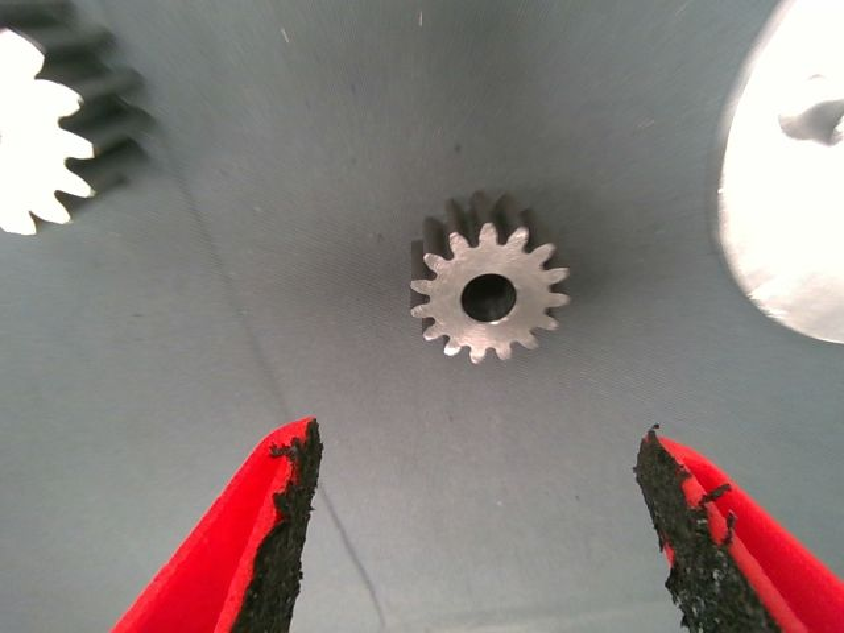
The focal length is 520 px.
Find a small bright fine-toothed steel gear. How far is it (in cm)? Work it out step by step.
Location: (488, 293)
Edges: (434, 219), (531, 348)
Size in pixels = sqrt((531 - 434)^2 + (348 - 219)^2) = 161 px
Physical size: about 4.8 cm
Depth = focal length * physical size / size in pixels = 520 * 4.8 / 161 = 15.5 cm
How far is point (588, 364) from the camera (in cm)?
18.9
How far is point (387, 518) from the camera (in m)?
0.23
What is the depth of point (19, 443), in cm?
20.1
